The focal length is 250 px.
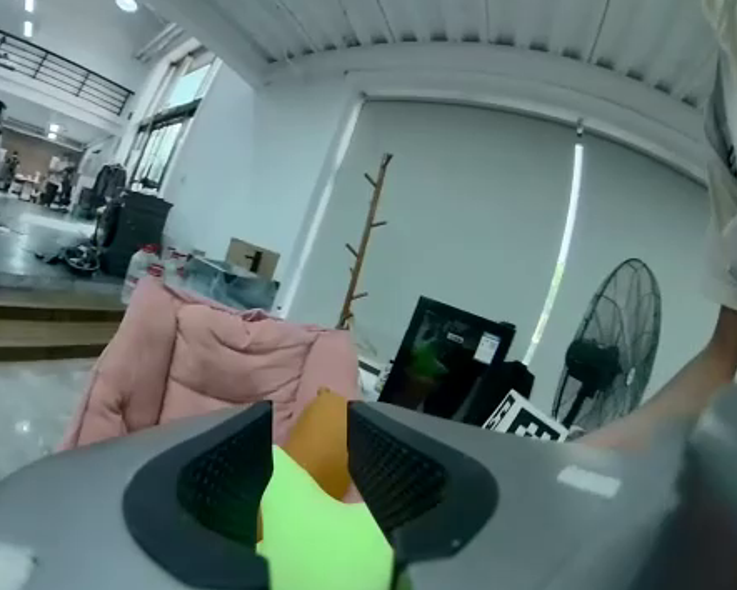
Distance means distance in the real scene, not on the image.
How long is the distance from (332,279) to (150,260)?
148.4 cm

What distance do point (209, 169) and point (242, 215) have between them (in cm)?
90.7

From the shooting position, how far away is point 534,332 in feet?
5.152

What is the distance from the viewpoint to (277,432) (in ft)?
1.931

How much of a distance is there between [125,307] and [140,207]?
100.0 centimetres

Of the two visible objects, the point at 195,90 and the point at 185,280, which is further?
the point at 195,90

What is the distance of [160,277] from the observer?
4.659ft

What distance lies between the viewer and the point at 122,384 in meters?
0.334

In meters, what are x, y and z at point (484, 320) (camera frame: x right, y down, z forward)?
(0.440, 0.098, 0.952)

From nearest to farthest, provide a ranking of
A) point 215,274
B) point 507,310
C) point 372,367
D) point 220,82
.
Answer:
point 215,274
point 507,310
point 372,367
point 220,82

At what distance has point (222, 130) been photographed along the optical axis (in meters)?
2.157

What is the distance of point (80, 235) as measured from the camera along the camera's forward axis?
70.66 inches

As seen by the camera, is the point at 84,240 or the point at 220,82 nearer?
the point at 84,240

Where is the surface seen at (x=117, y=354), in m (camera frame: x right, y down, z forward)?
(-0.498, 0.131, 0.345)

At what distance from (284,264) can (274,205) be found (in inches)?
20.52

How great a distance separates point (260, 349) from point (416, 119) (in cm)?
207.0

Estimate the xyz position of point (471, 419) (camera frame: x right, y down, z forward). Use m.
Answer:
(0.416, 0.481, 0.944)

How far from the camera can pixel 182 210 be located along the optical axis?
2255 millimetres

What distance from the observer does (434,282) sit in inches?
68.07

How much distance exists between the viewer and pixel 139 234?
5.596 feet

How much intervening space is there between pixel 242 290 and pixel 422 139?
173.4 cm

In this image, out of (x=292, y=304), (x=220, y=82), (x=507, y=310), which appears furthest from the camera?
(x=220, y=82)
